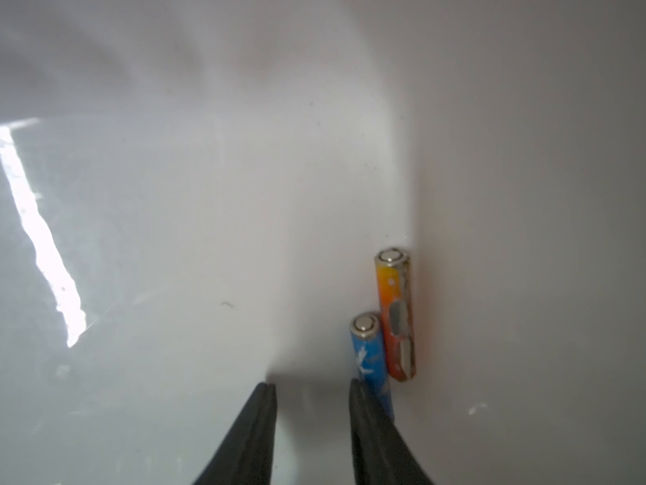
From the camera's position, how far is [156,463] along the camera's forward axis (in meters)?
0.096

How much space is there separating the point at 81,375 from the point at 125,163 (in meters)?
0.062

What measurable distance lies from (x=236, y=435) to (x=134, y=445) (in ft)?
0.170

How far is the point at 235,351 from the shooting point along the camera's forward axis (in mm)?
90

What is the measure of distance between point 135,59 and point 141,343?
0.072 m

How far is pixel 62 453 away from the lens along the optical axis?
85 mm

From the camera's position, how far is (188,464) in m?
0.099

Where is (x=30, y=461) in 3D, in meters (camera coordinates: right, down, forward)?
(-0.093, 0.065, 0.083)

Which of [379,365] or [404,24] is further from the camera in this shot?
[379,365]

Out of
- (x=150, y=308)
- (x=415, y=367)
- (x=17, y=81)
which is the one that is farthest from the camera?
(x=415, y=367)

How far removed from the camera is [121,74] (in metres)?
0.061

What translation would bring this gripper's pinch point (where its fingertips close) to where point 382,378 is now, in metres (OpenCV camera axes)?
(0.024, -0.006, 0.001)

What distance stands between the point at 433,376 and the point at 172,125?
12.3 cm

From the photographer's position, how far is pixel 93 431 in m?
0.086

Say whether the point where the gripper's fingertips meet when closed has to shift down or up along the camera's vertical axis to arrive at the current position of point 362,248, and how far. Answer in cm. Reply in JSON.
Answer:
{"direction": "up", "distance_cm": 4.8}

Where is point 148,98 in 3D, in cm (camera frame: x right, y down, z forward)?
(-4.2, -3.2, 6.4)

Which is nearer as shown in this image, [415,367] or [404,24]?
[404,24]

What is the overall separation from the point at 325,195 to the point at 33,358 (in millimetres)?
94

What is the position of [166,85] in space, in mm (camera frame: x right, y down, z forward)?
(-38, -35, 64)

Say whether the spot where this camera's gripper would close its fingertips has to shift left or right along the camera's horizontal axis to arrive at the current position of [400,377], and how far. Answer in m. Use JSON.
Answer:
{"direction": "right", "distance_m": 0.031}

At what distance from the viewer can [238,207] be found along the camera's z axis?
0.077 m

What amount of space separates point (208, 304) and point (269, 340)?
0.93 inches

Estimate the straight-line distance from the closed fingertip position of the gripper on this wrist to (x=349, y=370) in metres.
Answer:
0.015

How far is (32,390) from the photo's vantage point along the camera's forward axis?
77 millimetres

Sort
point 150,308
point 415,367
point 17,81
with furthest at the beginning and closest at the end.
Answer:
point 415,367 > point 150,308 > point 17,81

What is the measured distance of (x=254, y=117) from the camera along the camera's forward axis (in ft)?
0.231
